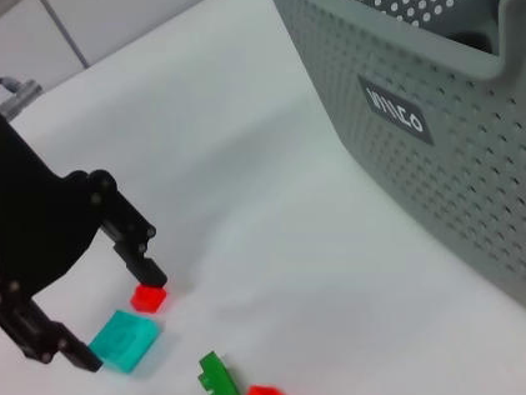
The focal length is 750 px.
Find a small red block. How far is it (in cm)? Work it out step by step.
Position in the image: (146, 299)
Endpoints: (132, 297), (164, 302)
Apparent size = sqrt((164 - 132)^2 + (302 - 297)^2) = 32 px
Physical size ≈ 2.0 cm
Depth = focal length * physical size / apparent size = 750 * 2.0 / 32 = 46.9 cm
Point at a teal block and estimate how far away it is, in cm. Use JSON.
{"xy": [125, 340], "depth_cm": 42.6}
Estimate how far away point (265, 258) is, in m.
0.45
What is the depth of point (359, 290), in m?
0.40
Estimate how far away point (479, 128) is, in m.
0.27
